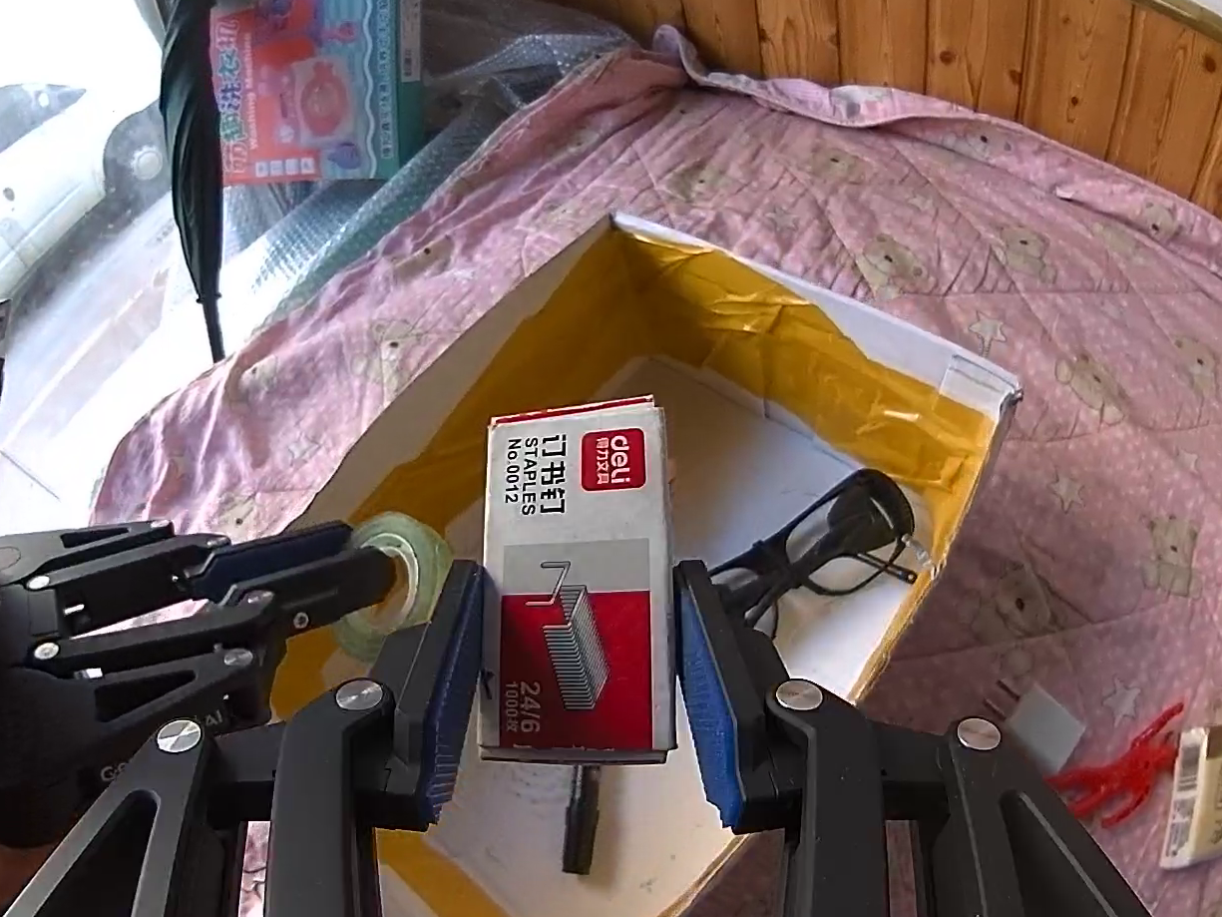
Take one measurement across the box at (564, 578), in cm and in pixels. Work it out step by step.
Real size ~ 3.5 cm
Edge pixels: (488, 577), (670, 580)
Size in pixels = sqrt((670 - 488)**2 + (580 - 577)**2) = 182 px
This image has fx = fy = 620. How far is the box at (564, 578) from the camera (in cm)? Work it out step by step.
Depth = focal length * real size / size in pixels = 620 * 3.5 / 182 = 11.9 cm
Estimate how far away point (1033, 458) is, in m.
0.289
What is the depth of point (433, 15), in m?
0.593
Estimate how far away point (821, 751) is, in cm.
6.6
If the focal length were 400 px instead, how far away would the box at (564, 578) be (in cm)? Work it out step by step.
Depth = focal length * real size / size in pixels = 400 * 3.5 / 182 = 7.7 cm
